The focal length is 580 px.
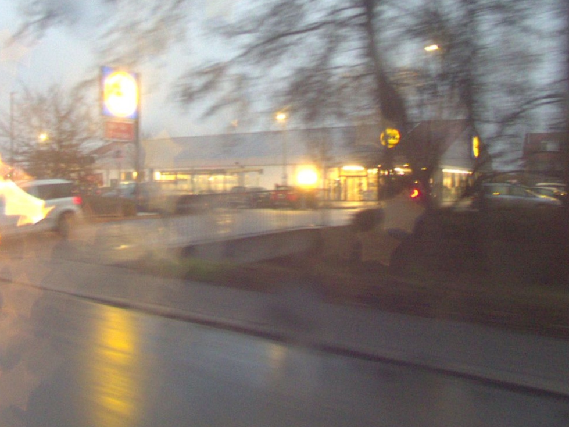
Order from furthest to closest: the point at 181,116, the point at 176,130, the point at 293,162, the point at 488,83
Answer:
1. the point at 293,162
2. the point at 181,116
3. the point at 176,130
4. the point at 488,83

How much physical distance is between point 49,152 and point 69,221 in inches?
373

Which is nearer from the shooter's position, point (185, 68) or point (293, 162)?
point (185, 68)

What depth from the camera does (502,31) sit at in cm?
868

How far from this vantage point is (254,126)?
12117mm

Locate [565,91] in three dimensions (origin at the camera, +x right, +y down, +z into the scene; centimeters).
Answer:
(411, -178, 925)

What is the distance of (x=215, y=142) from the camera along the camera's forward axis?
1204 centimetres

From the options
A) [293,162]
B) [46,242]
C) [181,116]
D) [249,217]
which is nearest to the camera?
[181,116]

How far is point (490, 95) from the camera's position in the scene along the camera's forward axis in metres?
8.89

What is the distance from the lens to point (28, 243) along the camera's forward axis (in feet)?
49.2

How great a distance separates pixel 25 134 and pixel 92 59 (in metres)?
19.0

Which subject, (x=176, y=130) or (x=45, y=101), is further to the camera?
(x=45, y=101)

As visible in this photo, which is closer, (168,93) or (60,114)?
(168,93)

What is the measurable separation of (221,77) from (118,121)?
11.8 metres

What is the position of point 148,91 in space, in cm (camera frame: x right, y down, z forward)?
(-258, -225, 1061)

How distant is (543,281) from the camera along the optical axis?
8.82 m

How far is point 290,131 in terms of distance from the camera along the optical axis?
50.7 feet

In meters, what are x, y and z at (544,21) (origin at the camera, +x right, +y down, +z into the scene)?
(3.51, -2.57, 8.42)

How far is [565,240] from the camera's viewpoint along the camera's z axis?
348 inches

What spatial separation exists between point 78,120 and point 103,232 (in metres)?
12.7

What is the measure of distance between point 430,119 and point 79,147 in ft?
63.1

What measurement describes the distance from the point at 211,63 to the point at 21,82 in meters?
16.0

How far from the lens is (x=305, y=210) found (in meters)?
15.4
